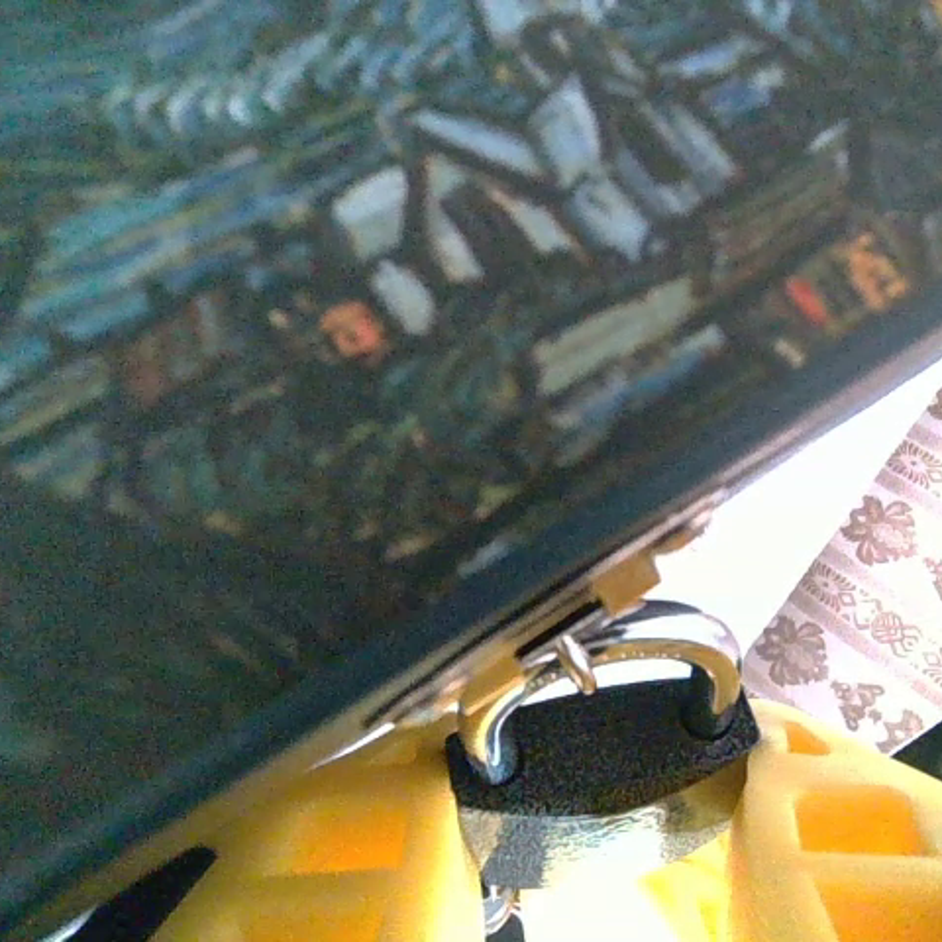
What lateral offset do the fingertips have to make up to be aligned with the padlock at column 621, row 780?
right: 0.2 cm
